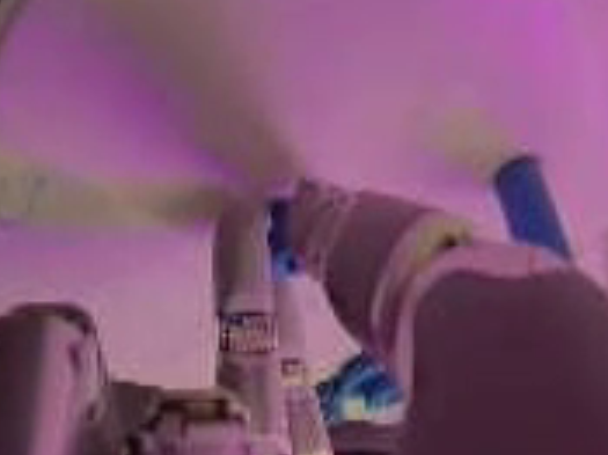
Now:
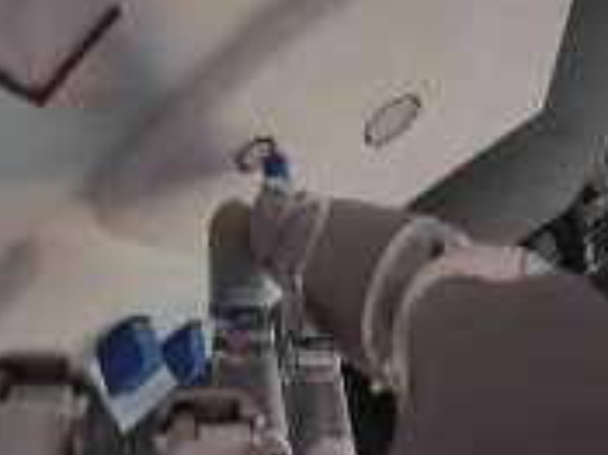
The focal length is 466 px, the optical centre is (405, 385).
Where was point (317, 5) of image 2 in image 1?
out of view
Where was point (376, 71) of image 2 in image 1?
out of view
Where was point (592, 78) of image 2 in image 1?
out of view
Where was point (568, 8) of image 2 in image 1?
out of view
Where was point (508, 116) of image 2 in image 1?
out of view
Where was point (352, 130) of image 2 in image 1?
out of view
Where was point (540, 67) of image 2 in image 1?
out of view
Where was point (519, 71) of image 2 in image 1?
out of view
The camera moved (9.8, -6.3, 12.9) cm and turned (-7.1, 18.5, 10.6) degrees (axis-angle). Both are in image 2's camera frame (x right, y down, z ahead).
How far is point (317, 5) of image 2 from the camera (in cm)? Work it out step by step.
Same point in image 1: out of view, so can't triangulate
Estimated depth: about 9.0 cm
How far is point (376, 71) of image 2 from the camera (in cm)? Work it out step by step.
Same point in image 1: out of view, so can't triangulate
Estimated depth: about 12.4 cm
